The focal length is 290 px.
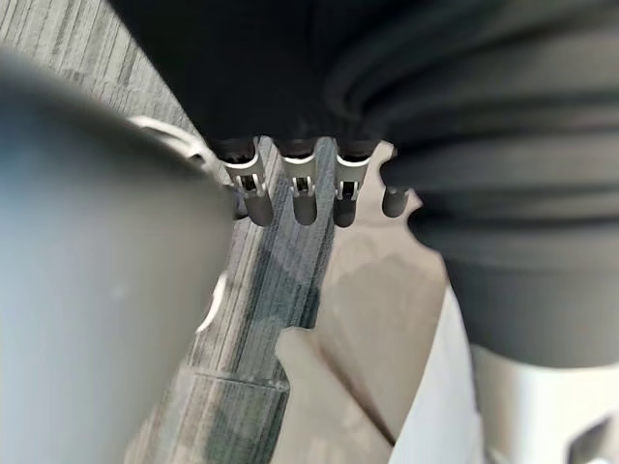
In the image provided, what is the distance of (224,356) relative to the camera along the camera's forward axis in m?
0.589

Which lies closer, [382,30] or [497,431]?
[382,30]

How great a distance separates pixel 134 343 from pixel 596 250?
112mm

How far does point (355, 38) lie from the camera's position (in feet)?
0.175

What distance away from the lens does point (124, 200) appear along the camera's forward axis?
0.082m

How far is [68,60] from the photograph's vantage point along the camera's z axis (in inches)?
19.58

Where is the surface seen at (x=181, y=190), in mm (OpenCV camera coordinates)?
(-47, -17, 101)

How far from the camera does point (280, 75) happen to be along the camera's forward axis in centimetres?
6.8

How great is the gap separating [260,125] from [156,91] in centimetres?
57.2

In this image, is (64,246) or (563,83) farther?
(64,246)

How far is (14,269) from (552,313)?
111 millimetres

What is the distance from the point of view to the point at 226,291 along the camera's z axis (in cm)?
57.7

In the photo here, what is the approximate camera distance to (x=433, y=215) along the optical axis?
0.065 meters

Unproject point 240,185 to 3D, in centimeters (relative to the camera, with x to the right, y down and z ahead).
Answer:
(-3.6, -2.6, 13.9)

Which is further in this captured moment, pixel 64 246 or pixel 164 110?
pixel 164 110

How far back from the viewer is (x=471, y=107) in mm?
50

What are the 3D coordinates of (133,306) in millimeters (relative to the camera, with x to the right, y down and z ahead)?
(-53, 19, 86)

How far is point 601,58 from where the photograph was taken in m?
0.041

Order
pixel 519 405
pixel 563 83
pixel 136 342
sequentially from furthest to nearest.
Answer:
1. pixel 136 342
2. pixel 519 405
3. pixel 563 83

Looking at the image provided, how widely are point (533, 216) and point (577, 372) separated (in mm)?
36

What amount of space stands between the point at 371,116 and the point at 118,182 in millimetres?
70

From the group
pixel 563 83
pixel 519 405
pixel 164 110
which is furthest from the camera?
pixel 164 110

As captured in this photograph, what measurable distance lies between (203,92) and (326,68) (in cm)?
3.5
